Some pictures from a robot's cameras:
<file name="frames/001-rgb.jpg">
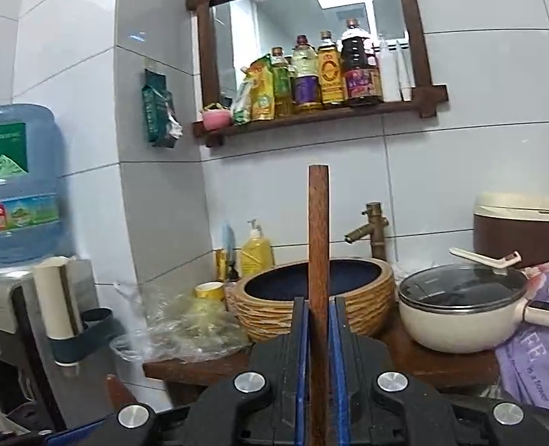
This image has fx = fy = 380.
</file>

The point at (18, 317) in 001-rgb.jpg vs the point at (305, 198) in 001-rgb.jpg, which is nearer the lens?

point at (18, 317) in 001-rgb.jpg

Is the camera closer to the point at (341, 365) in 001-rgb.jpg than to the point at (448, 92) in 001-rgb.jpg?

Yes

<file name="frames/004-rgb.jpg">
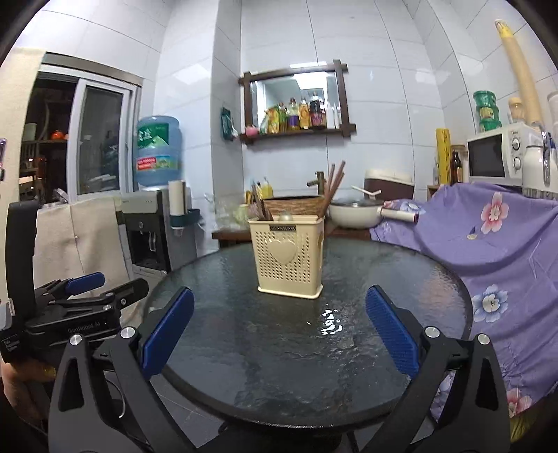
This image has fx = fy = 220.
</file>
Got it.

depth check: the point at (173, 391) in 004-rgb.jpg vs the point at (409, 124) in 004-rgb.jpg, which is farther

point at (409, 124) in 004-rgb.jpg

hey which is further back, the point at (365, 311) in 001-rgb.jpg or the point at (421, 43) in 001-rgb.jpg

point at (421, 43) in 001-rgb.jpg

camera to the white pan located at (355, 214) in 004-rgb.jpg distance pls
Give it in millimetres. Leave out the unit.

921

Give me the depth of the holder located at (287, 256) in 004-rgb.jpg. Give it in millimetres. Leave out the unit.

409

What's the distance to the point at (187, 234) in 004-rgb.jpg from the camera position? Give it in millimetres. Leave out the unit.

1153

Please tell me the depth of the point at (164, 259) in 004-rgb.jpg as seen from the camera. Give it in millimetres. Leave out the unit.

976

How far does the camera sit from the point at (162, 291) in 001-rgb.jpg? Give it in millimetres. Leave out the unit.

908

